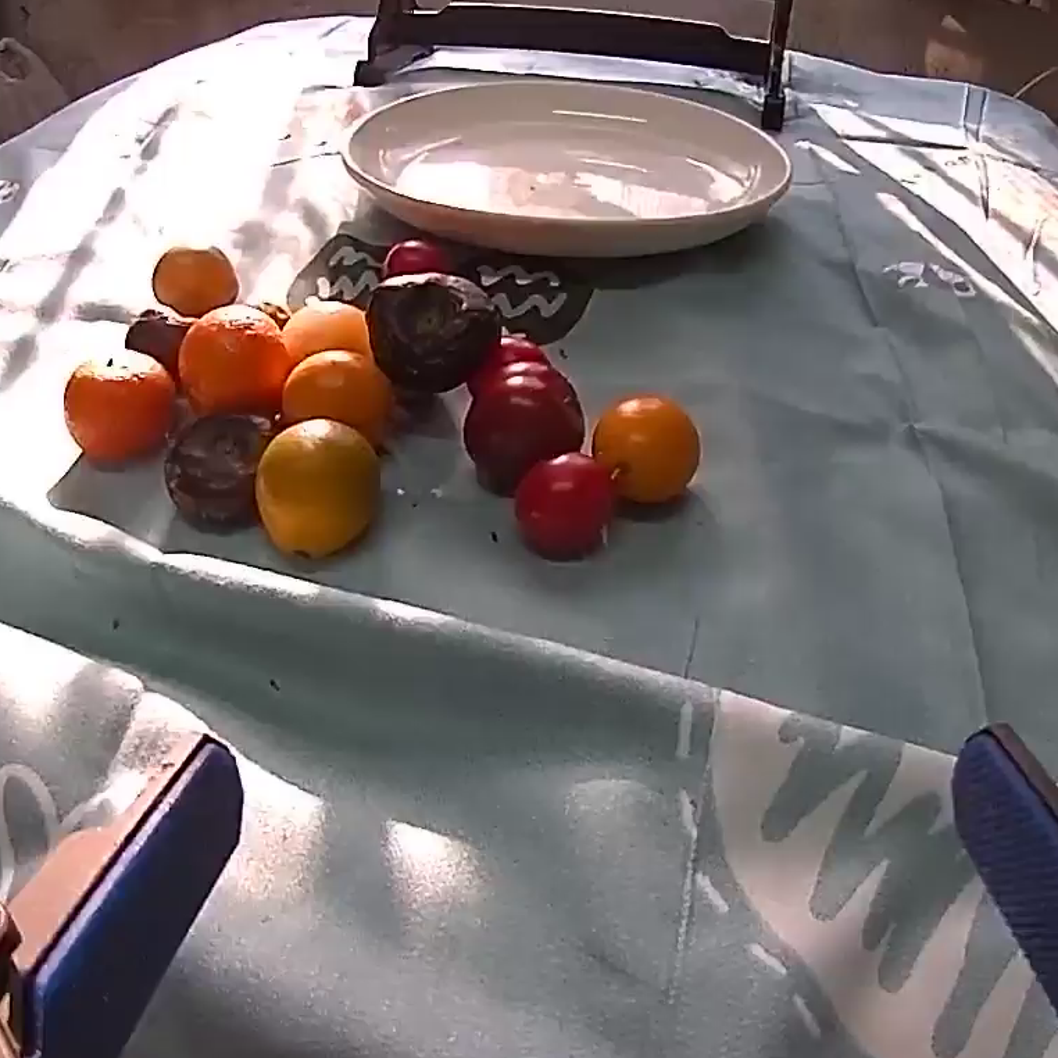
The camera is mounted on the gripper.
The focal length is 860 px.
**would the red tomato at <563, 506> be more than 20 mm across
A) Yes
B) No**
A

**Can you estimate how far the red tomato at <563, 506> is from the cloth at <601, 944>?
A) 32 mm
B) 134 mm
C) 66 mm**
B

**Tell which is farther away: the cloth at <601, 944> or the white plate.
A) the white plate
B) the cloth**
A

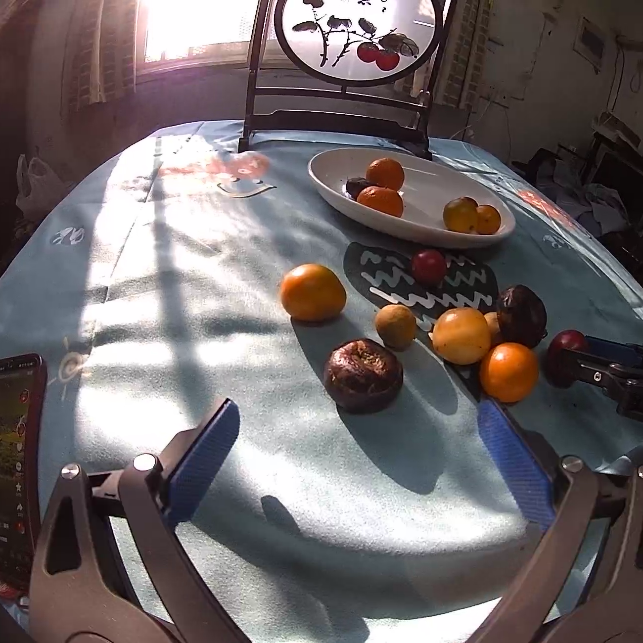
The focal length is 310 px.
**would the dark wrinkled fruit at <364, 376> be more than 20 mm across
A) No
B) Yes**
B

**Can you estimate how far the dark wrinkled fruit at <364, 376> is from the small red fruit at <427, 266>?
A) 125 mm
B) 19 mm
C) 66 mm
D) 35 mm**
A

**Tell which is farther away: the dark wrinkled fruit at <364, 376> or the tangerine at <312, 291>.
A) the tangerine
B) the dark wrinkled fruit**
A

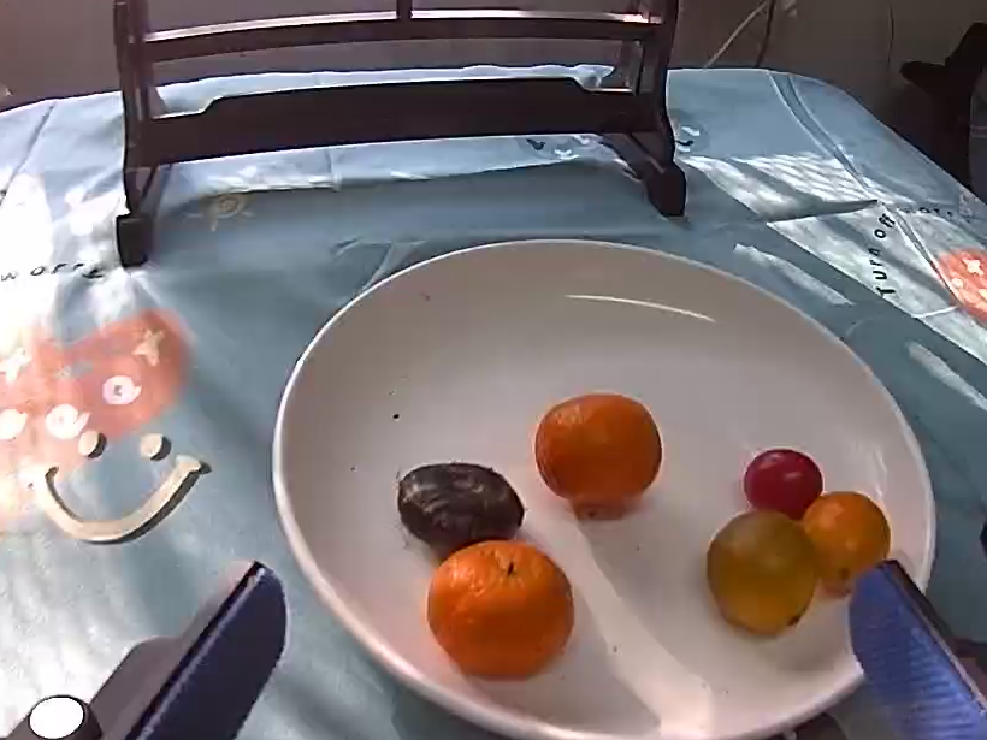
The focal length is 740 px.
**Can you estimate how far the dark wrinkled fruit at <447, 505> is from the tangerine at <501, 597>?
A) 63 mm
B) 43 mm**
B

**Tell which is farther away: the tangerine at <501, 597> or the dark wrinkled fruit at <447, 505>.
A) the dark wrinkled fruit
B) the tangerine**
A

